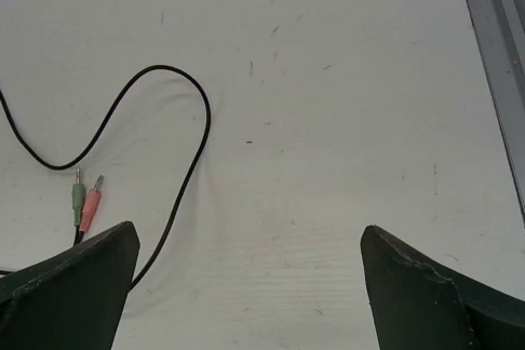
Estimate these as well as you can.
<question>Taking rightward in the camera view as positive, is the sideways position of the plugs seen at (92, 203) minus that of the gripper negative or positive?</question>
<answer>Negative</answer>
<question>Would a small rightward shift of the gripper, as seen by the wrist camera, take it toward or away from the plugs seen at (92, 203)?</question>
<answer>Away from</answer>
